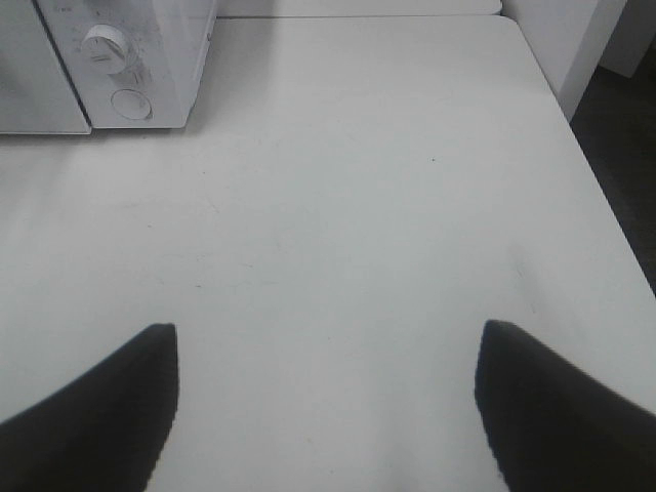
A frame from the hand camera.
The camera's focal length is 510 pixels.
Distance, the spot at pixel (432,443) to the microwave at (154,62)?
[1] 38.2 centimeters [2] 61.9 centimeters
1
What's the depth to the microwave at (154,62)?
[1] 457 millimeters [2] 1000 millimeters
1
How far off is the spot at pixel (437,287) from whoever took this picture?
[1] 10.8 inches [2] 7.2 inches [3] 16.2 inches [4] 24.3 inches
3
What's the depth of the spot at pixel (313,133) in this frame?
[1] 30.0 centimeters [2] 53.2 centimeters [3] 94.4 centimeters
2
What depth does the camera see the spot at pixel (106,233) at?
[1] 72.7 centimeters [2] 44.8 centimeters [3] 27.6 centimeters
2
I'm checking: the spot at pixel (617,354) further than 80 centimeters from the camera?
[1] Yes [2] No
2
